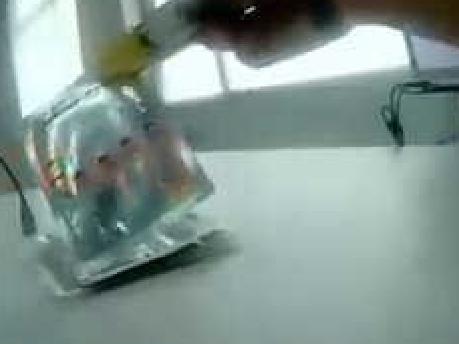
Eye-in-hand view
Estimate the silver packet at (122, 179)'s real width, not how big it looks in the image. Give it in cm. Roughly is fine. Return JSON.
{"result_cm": 13}
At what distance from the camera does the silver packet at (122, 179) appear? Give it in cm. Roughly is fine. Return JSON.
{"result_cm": 34}
